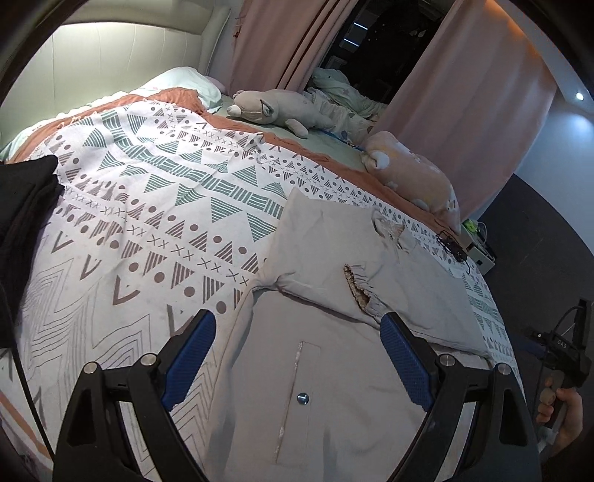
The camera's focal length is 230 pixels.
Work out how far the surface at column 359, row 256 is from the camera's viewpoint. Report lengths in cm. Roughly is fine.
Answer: About 46 centimetres from the camera.
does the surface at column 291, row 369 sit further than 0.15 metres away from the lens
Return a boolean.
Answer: True
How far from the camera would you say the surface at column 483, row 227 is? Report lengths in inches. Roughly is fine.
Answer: About 52 inches.
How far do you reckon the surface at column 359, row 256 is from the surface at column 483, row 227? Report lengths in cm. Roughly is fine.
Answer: About 158 centimetres.
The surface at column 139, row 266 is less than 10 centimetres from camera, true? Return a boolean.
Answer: False
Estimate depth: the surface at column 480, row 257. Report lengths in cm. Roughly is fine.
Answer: Looks like 126 centimetres.
